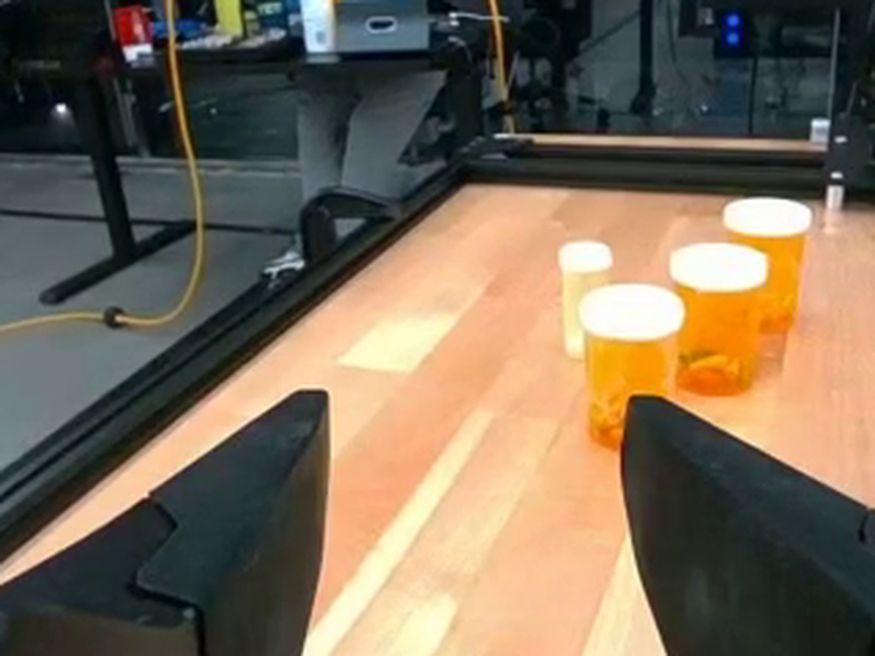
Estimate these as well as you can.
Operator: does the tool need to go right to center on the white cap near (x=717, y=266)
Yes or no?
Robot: yes
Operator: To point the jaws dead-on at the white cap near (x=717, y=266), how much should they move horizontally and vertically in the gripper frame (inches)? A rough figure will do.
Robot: Go 6 in to the right and 3 in down.
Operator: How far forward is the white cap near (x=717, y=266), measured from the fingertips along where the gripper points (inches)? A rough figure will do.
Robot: Estimated 12 in.
